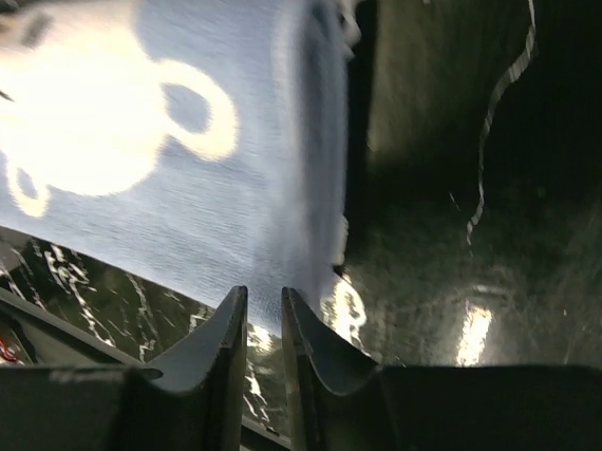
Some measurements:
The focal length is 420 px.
Laterally, the towel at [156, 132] lies away from the gripper tips by 4.0 centimetres to the left.
Only counting the approach direction, the towel is forward of the fingertip plane by 5.0 centimetres.
